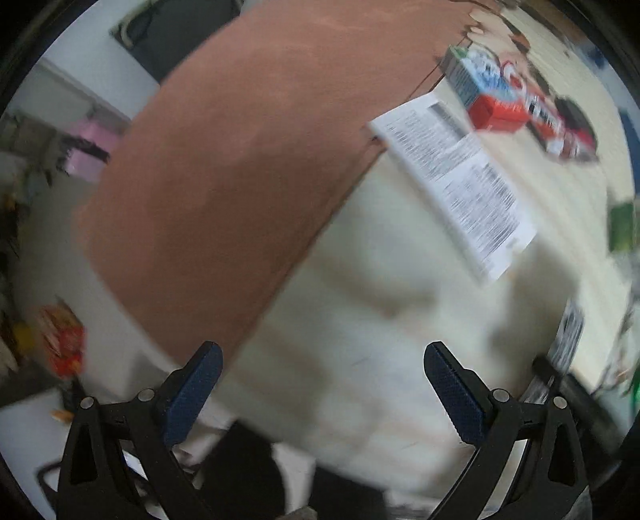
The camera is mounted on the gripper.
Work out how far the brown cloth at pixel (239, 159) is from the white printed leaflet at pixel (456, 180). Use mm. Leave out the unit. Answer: 195
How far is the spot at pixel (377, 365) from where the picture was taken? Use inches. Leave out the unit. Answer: 7.2
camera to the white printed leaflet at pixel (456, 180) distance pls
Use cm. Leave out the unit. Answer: 18.4
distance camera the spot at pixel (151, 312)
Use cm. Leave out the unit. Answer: 20.1
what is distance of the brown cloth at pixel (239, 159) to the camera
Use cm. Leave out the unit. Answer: 19.9
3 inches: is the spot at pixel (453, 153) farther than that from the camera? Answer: Yes.
